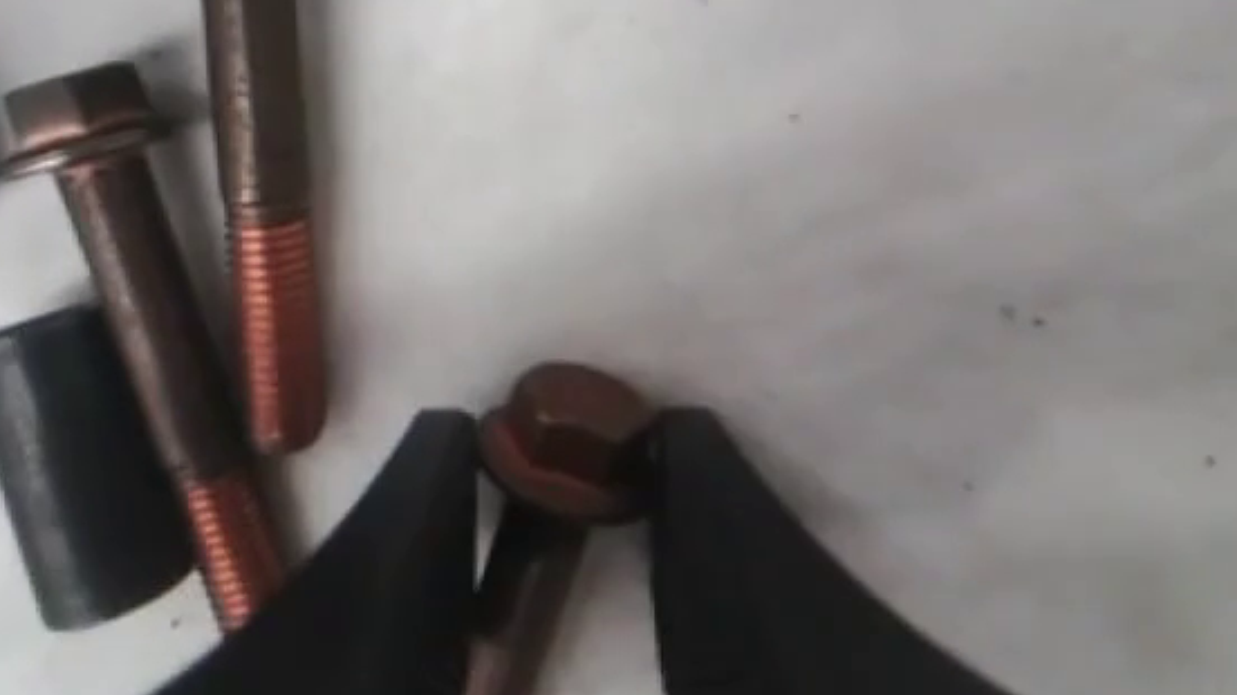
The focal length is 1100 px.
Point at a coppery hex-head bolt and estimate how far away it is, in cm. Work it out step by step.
Pixel: (84, 126)
Opposite edges: (49, 79), (277, 544)
Apparent span = sqrt((277 - 49)^2 + (544 - 79)^2) = 518 px
Real span: about 5.9 cm
Distance = focal length * real span / apparent span = 1100 * 5.9 / 518 = 12.5 cm
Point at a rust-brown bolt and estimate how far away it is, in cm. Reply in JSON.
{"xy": [561, 447], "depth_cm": 11.2}
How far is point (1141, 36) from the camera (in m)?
0.106
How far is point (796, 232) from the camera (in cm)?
11.5
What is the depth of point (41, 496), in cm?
12.3
